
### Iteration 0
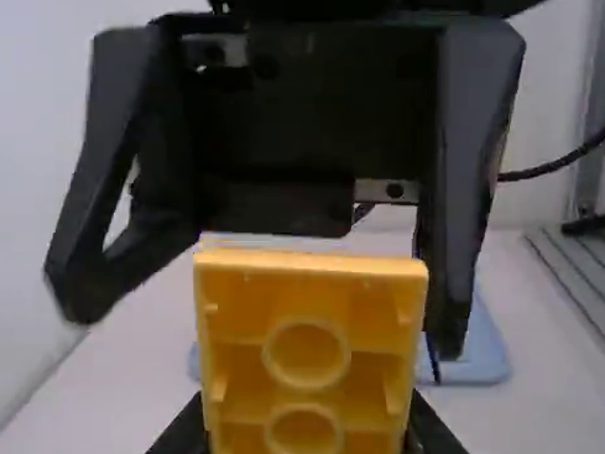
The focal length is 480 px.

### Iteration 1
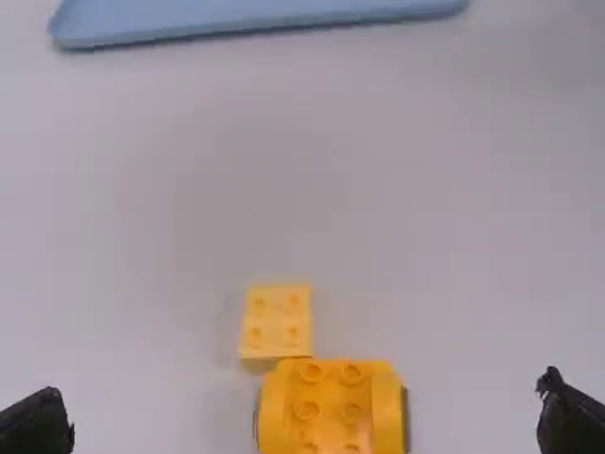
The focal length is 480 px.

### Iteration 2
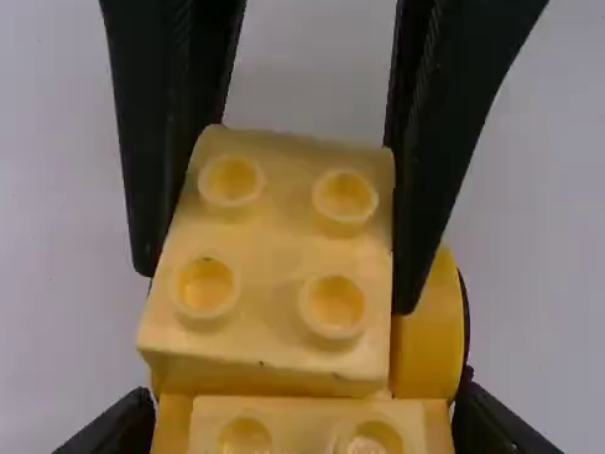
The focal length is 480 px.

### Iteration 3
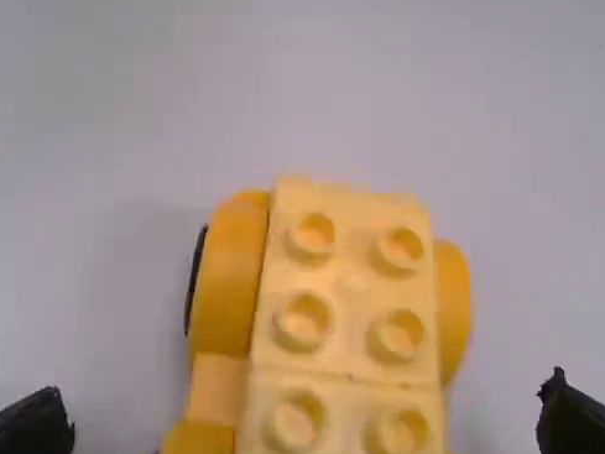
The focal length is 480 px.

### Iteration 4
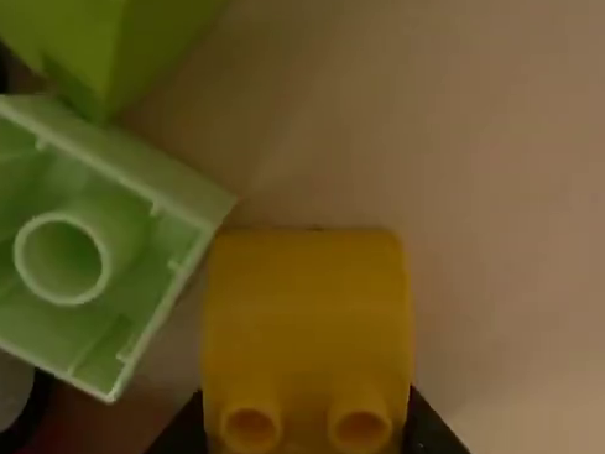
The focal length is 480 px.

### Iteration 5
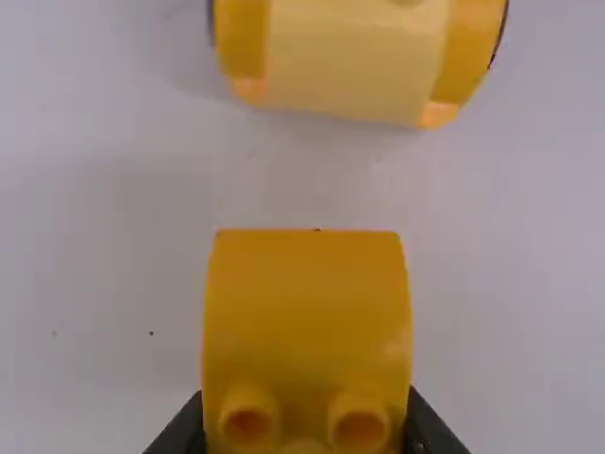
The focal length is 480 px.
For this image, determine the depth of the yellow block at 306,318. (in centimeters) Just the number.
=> 7.1
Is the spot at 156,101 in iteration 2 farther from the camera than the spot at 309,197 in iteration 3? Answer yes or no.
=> No.
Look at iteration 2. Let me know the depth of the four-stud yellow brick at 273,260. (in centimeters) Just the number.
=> 6.7
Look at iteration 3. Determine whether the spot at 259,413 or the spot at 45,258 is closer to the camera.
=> spot at 259,413
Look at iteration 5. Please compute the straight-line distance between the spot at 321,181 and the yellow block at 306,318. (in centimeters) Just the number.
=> 6.4
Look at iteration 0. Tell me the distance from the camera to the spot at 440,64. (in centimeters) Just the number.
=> 11.4
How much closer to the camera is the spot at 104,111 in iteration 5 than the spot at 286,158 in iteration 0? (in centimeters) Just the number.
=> 2.7
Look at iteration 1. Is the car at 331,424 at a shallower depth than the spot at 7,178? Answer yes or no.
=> Yes.
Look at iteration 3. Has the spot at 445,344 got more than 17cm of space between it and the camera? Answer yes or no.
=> No.
